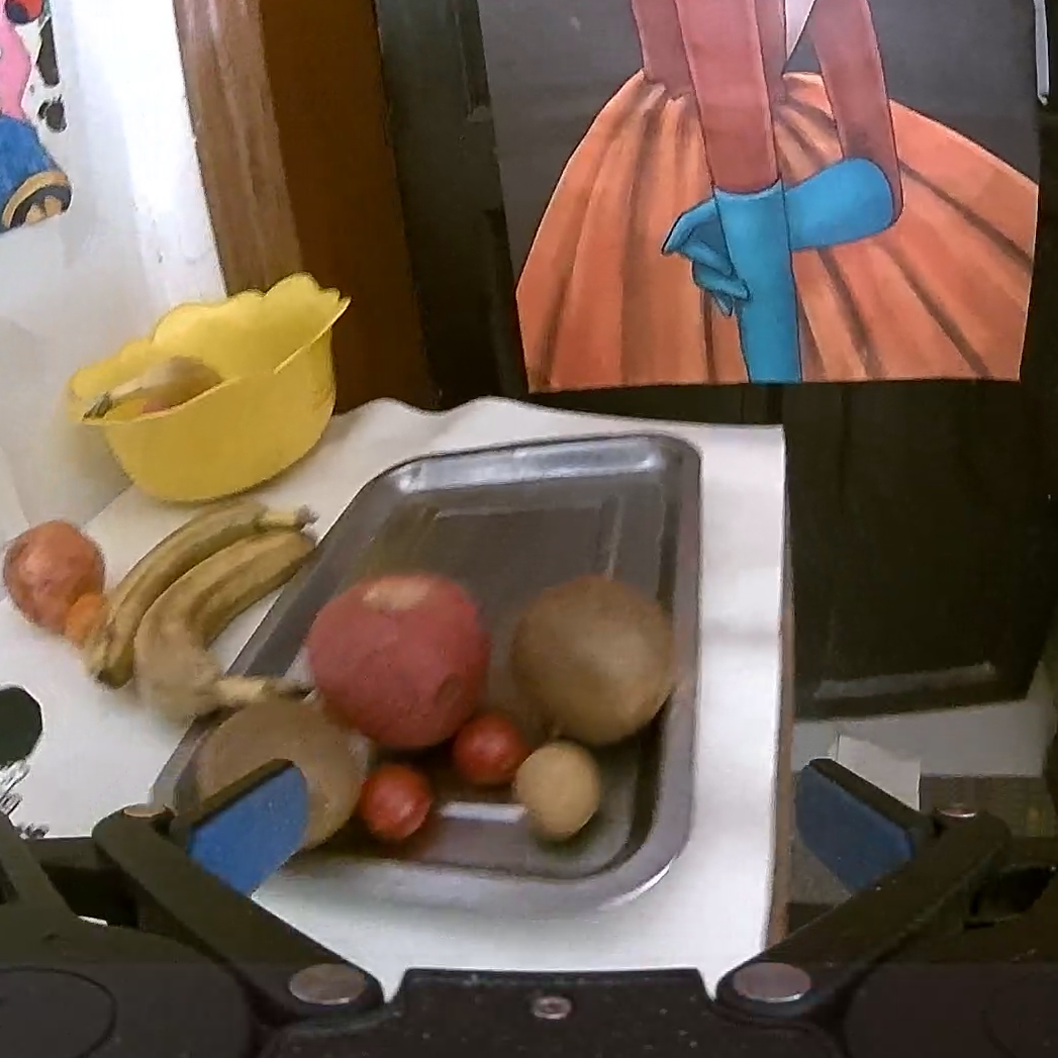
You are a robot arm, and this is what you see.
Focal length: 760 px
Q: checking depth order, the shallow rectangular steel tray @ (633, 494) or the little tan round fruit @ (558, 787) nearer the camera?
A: little tan round fruit
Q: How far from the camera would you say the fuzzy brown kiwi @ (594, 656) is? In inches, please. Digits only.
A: 9.8
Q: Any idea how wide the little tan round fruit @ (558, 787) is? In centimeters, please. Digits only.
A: 2.7
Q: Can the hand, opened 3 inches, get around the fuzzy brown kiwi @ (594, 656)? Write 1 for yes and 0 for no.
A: 1
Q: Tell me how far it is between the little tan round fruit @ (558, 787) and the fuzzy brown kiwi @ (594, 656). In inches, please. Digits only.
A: 1.8
